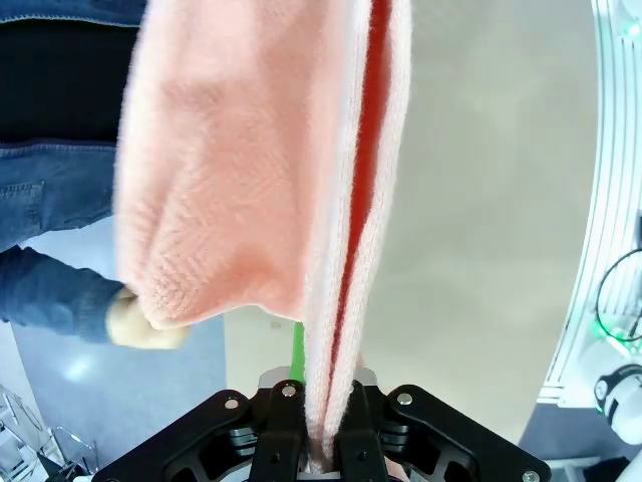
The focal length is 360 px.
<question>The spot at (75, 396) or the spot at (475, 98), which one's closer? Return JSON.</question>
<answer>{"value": "spot at (475, 98)"}</answer>
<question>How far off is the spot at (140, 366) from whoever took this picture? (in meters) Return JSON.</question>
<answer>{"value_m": 1.94}</answer>
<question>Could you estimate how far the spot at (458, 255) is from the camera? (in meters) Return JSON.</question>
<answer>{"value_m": 0.53}</answer>
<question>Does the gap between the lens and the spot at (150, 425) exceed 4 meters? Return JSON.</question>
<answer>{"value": false}</answer>
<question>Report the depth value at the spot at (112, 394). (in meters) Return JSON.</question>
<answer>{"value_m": 2.09}</answer>
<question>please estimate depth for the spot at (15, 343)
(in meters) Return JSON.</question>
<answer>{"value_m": 2.36}</answer>
